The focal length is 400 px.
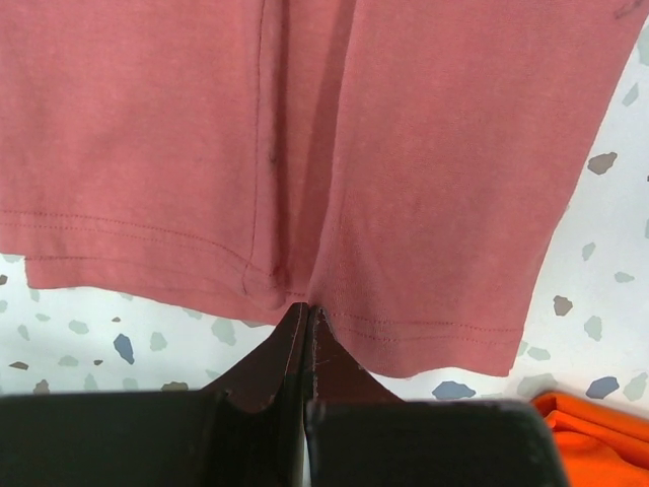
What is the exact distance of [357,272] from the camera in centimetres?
18.2

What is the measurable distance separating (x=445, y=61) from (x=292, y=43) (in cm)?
6.1

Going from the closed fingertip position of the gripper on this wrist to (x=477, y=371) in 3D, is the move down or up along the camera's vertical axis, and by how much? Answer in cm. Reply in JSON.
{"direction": "down", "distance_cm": 3.8}

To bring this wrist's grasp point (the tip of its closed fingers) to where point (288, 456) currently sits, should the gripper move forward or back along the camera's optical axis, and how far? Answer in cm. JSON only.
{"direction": "back", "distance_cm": 8.7}

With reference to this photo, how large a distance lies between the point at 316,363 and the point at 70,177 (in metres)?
0.166

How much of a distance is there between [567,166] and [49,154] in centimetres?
23.1

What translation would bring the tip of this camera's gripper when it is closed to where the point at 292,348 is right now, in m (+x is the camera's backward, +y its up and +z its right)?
(0.050, -0.001, -0.001)

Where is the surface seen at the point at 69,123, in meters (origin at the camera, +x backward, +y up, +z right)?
(-0.177, 0.056, -0.118)

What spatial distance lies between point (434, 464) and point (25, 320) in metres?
0.270

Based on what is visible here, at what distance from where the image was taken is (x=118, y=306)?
215 mm

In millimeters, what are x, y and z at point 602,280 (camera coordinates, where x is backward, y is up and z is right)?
(-179, -15, 124)

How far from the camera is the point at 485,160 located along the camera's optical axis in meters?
0.162

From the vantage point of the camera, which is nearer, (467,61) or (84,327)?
(467,61)

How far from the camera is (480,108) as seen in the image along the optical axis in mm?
156

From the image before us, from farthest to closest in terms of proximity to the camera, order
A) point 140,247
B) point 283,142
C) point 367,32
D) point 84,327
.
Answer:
point 84,327 → point 140,247 → point 283,142 → point 367,32

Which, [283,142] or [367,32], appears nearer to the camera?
[367,32]

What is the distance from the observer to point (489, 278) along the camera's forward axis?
0.178 m

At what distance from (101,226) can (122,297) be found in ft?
0.141

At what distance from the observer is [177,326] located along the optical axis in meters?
0.215

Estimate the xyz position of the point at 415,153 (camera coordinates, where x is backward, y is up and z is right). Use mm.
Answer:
(-164, 39, 35)

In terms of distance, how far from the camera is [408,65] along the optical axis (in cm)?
15.3

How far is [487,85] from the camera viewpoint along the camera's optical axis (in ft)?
0.504

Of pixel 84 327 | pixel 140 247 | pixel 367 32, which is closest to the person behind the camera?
pixel 367 32

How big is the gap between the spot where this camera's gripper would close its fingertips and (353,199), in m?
0.054

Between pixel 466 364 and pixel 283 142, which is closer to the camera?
pixel 283 142

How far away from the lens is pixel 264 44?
153mm

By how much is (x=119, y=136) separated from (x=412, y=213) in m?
0.135
